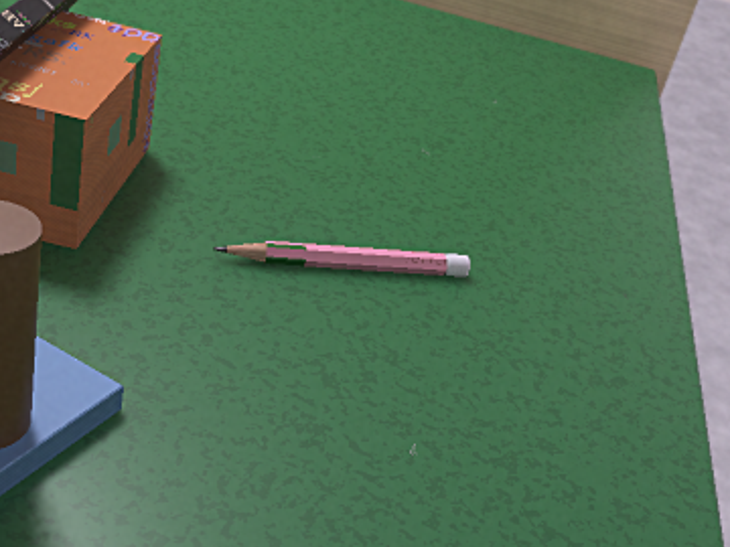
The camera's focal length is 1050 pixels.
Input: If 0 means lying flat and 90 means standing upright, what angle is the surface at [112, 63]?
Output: 0 deg.
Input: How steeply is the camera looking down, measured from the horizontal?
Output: 32 deg.
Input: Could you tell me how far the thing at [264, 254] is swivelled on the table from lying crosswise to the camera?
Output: 12 deg.
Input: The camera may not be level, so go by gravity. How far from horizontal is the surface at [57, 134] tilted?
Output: 90 deg.
